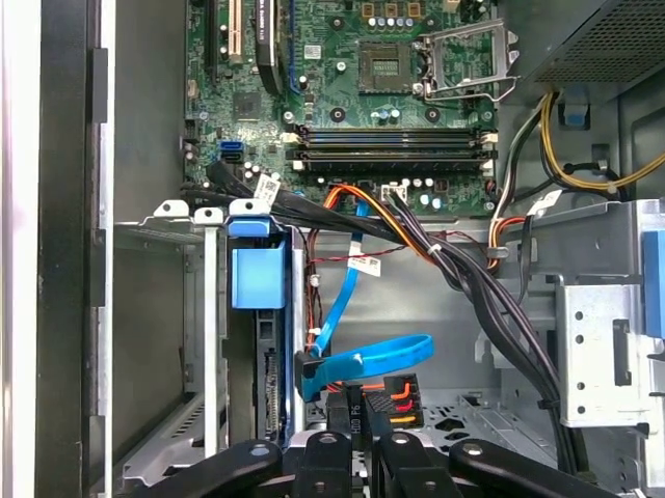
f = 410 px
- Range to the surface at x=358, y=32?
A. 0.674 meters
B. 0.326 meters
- B
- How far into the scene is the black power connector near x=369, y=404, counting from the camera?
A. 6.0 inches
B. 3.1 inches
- A
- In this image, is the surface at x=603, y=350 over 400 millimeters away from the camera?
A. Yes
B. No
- B
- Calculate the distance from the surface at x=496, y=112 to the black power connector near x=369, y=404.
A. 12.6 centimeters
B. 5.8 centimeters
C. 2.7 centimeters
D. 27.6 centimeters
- D
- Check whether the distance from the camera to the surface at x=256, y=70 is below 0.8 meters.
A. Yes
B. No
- A
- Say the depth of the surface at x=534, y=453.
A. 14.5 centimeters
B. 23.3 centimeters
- B
